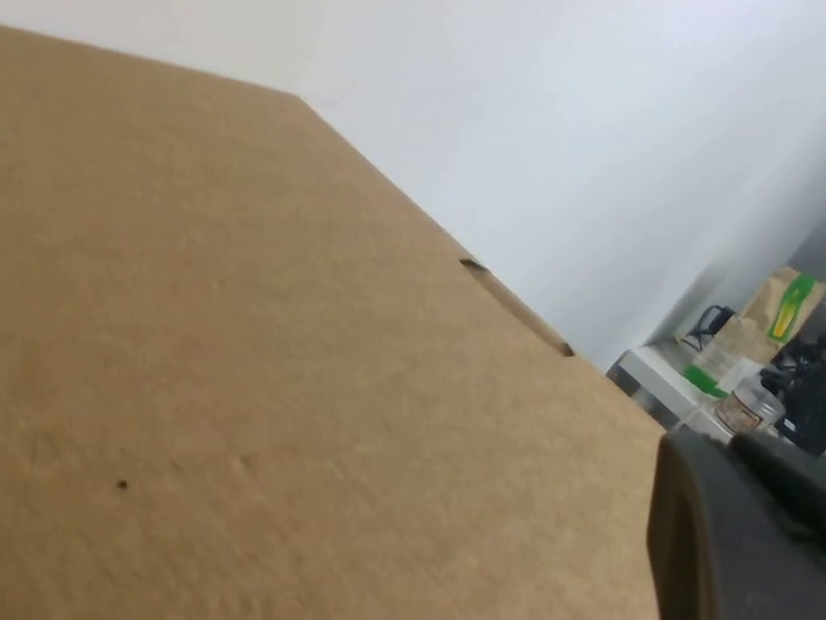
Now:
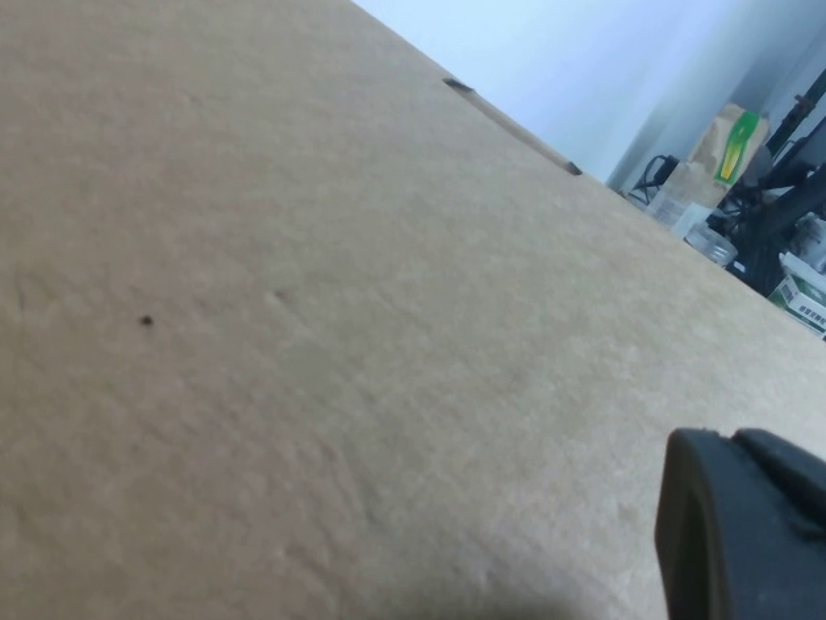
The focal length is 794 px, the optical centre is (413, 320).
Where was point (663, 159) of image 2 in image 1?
[719, 310]
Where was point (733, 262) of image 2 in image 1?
[782, 420]
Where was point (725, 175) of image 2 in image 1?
[777, 334]
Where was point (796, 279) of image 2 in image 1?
out of view
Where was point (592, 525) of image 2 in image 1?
out of view
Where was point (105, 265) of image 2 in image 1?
[108, 431]
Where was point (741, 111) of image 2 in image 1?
[796, 274]
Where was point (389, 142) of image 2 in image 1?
[385, 322]
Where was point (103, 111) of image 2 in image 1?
[140, 292]
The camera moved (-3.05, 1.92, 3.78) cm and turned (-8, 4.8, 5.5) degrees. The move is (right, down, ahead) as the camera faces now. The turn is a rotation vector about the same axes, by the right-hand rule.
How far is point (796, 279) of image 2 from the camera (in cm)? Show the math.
Match in image 1: out of view, so can't triangulate
Depth ~ 134.1 cm
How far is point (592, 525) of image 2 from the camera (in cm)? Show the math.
Match in image 1: out of view, so can't triangulate
Depth ~ 15.9 cm
